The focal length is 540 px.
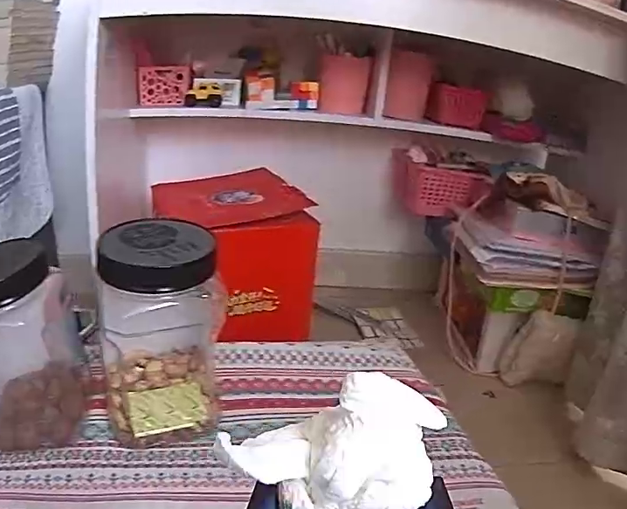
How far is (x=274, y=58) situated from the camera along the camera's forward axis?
3.487 ft

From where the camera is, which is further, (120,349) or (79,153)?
(79,153)

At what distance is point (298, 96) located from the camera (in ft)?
3.453

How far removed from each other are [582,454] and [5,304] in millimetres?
824

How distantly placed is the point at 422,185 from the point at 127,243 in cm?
82.8

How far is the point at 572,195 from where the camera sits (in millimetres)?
934

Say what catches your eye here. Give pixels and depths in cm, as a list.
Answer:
- crumpled white wrapper (361, 478): 9.7 cm

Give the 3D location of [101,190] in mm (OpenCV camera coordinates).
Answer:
(-347, -116, 840)

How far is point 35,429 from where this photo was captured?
0.384m

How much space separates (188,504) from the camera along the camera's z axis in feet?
1.156

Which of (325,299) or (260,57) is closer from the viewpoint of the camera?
(260,57)

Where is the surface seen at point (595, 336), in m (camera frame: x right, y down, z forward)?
(0.492, 0.127, 0.844)

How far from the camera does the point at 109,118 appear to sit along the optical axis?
33.35 inches

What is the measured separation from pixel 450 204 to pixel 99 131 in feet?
2.311

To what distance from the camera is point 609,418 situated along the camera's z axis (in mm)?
717

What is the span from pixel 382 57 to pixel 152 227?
0.736 m

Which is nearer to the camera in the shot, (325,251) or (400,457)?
(400,457)

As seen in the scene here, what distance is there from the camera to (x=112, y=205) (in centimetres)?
90.9
